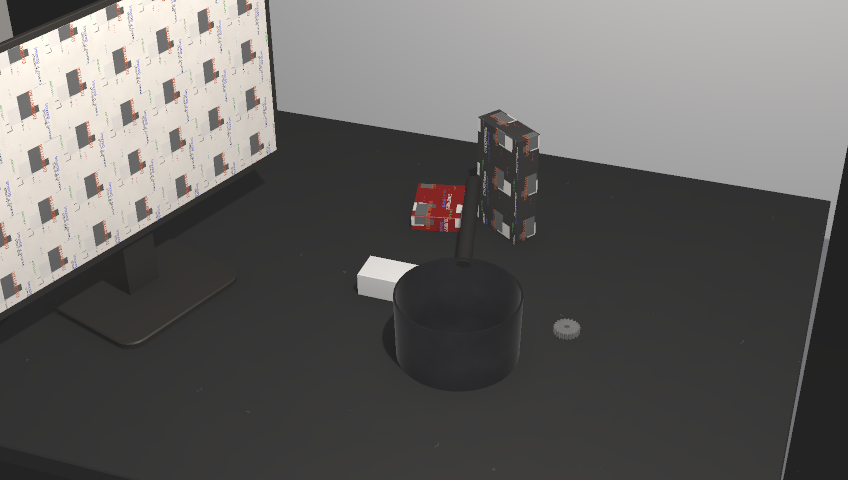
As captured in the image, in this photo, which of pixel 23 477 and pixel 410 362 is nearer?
pixel 410 362

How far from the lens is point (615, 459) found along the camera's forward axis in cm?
161.9

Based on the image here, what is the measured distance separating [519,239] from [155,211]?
538 millimetres

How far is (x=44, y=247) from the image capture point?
171.4cm

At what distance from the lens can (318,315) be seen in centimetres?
186.3

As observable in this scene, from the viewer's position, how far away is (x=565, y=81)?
2291 millimetres

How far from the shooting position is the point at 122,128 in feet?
5.753

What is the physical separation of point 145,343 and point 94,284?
15.6 cm

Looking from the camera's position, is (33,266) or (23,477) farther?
(23,477)

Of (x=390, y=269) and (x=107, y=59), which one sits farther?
(x=390, y=269)

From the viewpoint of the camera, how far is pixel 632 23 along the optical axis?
7.194ft

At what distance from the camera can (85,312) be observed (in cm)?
185.7

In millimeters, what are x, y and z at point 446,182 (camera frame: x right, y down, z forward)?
(36, -93, 2156)

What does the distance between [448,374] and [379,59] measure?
84.9 cm

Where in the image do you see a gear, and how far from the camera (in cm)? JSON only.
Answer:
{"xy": [566, 329], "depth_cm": 181.8}

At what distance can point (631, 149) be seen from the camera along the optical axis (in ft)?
7.607

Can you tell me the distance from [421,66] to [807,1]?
671 millimetres

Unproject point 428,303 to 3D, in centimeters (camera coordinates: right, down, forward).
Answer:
(0.6, 8.7, 183.6)
